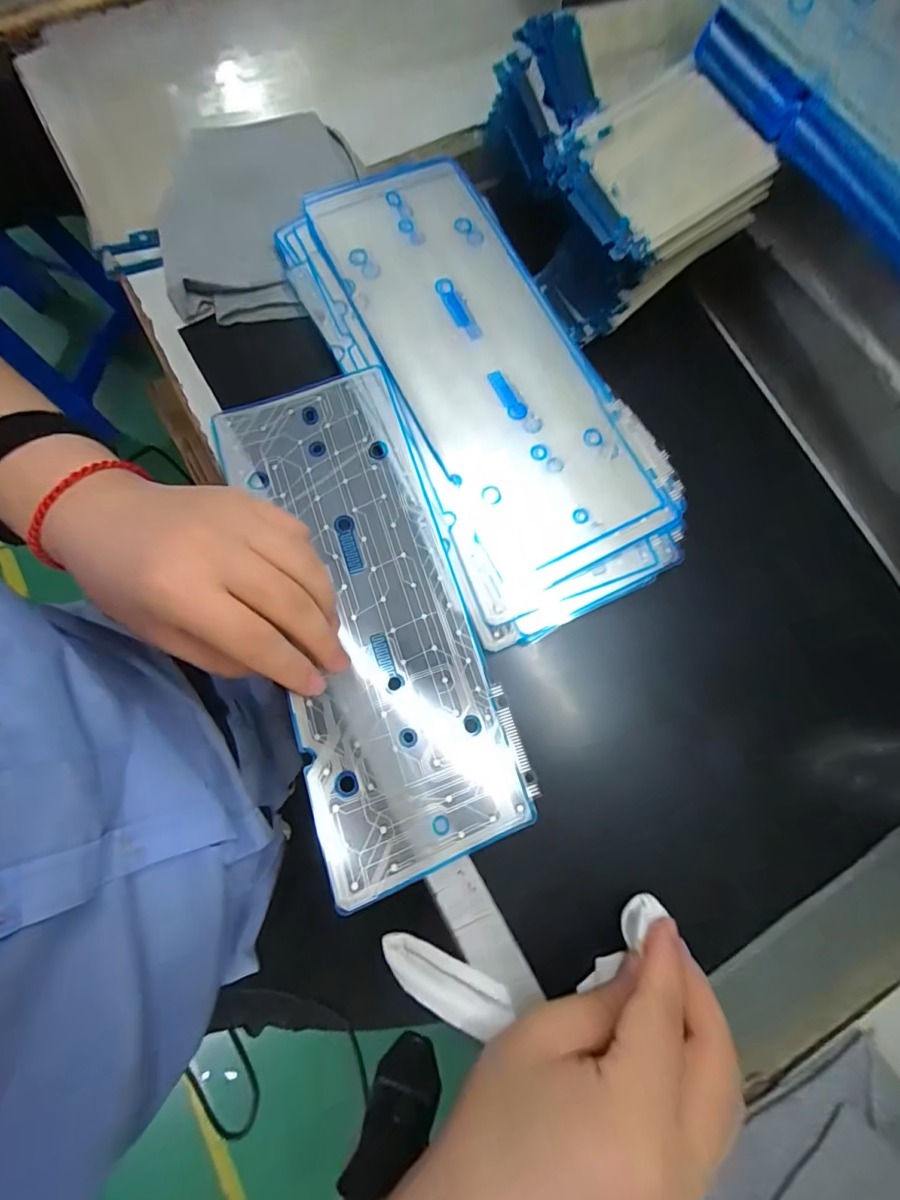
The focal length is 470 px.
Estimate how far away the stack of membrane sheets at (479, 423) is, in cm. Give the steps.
Edges: (376, 177), (604, 605)
Real span ≈ 30.0 cm
Span in the image = √((604 - 376)² + (605 - 177)²) = 485 px
Distance from the camera = focal length × real span / span in the image = 470 × 30.0 / 485 = 29.1 cm
